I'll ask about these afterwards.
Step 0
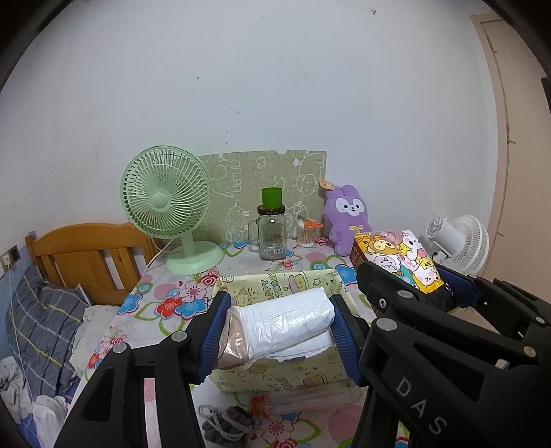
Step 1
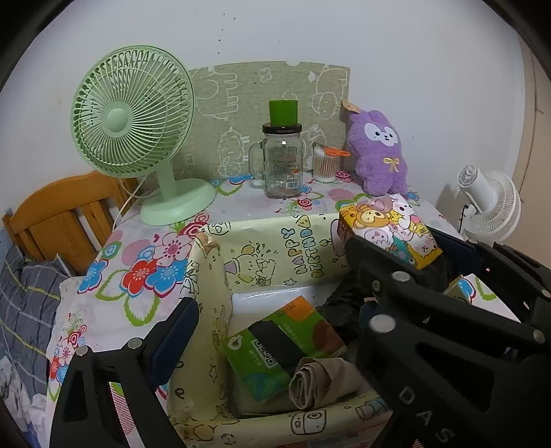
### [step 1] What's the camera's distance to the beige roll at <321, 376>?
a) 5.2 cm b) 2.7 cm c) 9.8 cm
c) 9.8 cm

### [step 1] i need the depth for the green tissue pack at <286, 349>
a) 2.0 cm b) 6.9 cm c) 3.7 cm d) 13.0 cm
d) 13.0 cm

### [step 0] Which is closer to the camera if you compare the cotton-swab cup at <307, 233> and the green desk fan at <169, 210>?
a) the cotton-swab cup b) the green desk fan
b) the green desk fan

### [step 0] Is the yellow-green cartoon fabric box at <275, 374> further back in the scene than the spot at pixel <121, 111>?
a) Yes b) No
b) No

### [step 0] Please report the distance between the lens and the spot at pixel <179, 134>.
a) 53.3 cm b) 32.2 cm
a) 53.3 cm

